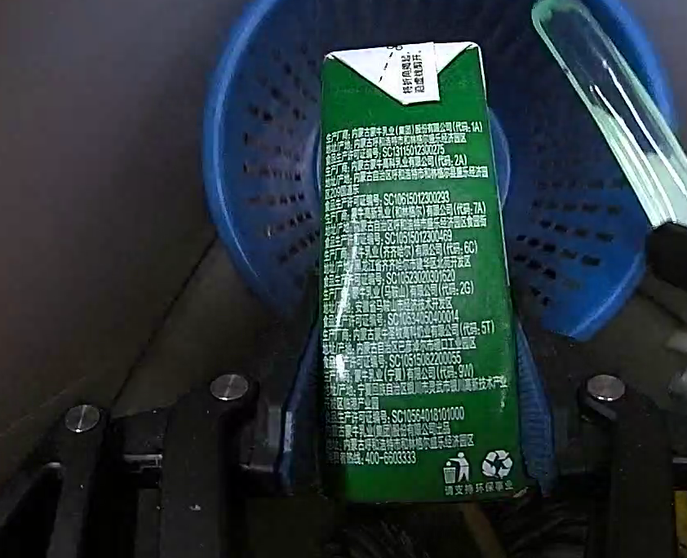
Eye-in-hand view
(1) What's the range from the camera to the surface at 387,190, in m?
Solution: Depth: 0.104 m.
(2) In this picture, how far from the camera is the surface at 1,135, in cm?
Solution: I'd say 13.8 cm.
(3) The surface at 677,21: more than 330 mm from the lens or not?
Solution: no
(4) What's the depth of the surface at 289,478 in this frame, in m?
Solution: It's roughly 0.073 m from the lens.
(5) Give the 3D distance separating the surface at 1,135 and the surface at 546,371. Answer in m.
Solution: It comes to 0.173 m.
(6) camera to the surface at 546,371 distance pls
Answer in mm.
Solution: It's about 83 mm away.
